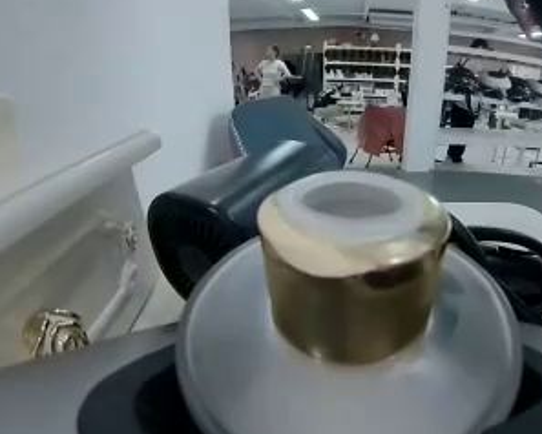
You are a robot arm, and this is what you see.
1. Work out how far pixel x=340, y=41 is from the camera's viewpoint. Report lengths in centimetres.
About 387.1 centimetres from the camera.
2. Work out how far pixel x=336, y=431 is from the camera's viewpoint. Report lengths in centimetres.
About 5.8 centimetres from the camera.
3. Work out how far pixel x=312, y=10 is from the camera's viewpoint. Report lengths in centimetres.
About 372.3 centimetres from the camera.
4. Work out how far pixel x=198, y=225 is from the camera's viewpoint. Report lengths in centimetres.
About 12.0 centimetres from the camera.
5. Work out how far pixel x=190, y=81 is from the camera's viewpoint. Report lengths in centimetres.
About 45.8 centimetres from the camera.
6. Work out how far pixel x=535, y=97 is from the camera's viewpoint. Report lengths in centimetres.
About 201.1 centimetres from the camera.
